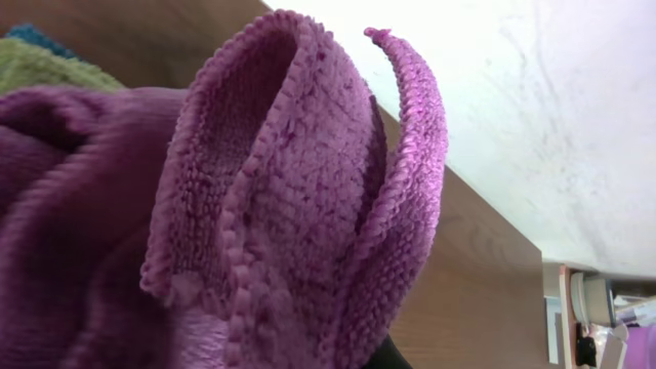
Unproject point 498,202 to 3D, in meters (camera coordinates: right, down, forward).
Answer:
(0.350, 0.036, 0.690)

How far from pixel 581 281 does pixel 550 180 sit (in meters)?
0.879

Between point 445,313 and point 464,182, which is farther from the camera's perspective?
point 464,182

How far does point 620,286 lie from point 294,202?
5.380 ft

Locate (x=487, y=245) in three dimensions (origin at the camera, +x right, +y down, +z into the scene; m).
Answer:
(0.295, 0.113, 0.624)

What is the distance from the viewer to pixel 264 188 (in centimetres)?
6.4

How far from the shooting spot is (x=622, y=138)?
1.505 ft

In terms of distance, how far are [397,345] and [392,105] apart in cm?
27.9

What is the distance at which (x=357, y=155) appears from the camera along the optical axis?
80mm

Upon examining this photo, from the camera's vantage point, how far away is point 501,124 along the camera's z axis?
0.443 metres

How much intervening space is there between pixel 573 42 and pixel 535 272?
0.754 m

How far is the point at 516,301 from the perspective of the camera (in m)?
0.722

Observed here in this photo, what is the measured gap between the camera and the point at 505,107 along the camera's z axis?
0.409m

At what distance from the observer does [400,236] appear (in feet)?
0.257

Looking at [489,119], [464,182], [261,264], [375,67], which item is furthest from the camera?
[464,182]

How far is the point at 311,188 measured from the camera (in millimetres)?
70

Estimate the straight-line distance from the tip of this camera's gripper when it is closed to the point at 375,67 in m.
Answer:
0.307

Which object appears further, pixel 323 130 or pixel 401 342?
pixel 401 342

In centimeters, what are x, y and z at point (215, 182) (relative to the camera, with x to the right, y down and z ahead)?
(-2.5, -0.1, 7.2)

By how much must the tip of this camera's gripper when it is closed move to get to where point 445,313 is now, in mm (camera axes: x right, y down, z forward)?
(162, 146, 369)

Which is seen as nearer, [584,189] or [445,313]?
[445,313]

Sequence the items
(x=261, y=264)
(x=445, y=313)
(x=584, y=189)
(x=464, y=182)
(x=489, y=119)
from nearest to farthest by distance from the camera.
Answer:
(x=261, y=264) < (x=489, y=119) < (x=445, y=313) < (x=464, y=182) < (x=584, y=189)

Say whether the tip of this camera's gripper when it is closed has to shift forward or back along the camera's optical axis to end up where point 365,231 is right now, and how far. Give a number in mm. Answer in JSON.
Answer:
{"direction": "back", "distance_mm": 19}

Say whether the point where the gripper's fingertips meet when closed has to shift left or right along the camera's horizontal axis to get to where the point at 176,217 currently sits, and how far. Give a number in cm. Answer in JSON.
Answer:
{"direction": "left", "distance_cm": 2.9}

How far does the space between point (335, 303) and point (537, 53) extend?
14.60 inches

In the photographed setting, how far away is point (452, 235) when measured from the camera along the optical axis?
510mm

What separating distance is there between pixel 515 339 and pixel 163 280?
806mm
